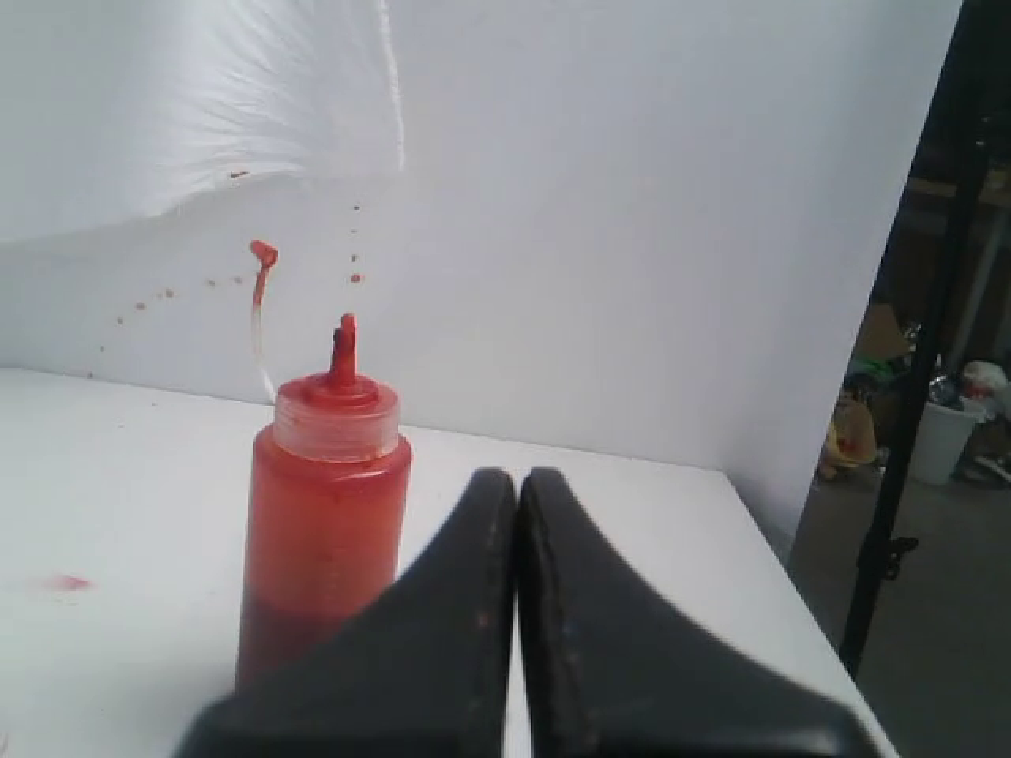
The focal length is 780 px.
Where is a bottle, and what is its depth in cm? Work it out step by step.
Location: (321, 514)
Edges: (250, 496), (405, 507)
Size in the image = sqrt((405 - 250)^2 + (507 - 496)^2) = 155 px
True size: about 6.8 cm
Depth = focal length * true size / size in the image = 780 * 6.8 / 155 = 34.2 cm
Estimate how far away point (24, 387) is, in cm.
71.1
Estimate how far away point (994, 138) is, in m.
0.632
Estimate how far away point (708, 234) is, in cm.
67.6
